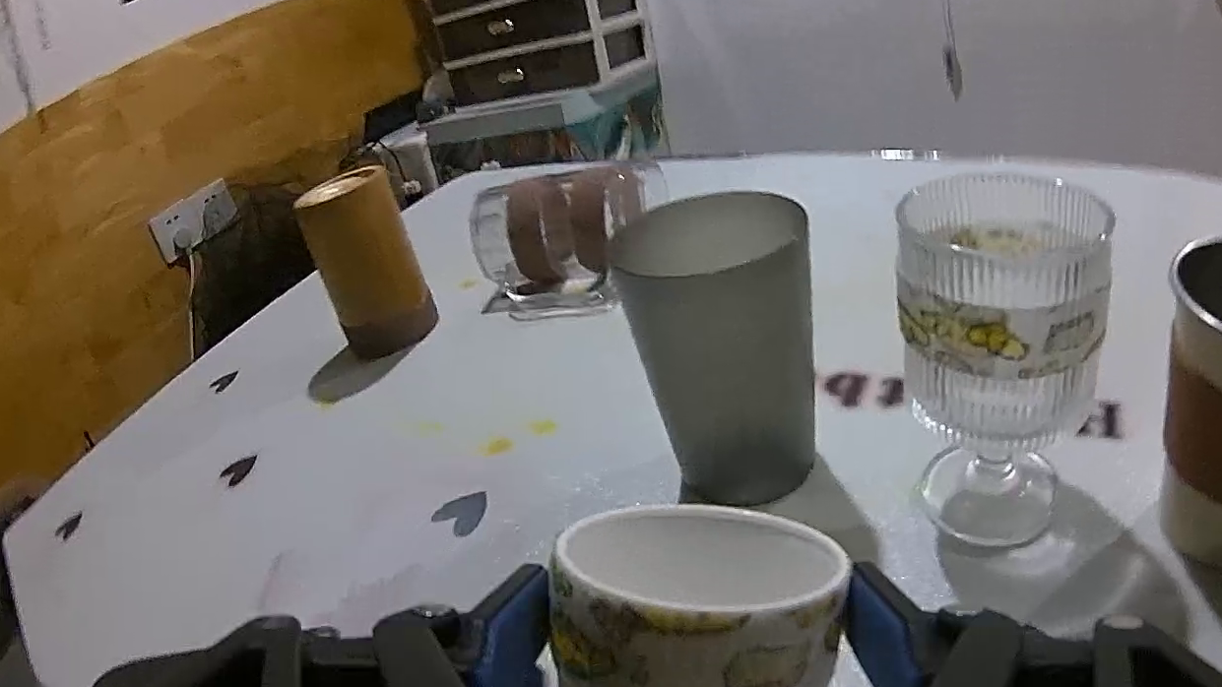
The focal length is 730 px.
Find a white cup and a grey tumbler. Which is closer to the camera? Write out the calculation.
White cup: pixel (695, 622), depth ≈ 10.3 cm
Grey tumbler: pixel (712, 276), depth ≈ 23.3 cm
Comparison: 10.3 < 23.3
Answer: white cup
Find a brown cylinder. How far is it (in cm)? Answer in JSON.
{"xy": [351, 221], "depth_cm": 42.9}
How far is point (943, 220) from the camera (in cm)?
23.9
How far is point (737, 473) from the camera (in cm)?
29.3
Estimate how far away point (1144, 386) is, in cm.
31.2
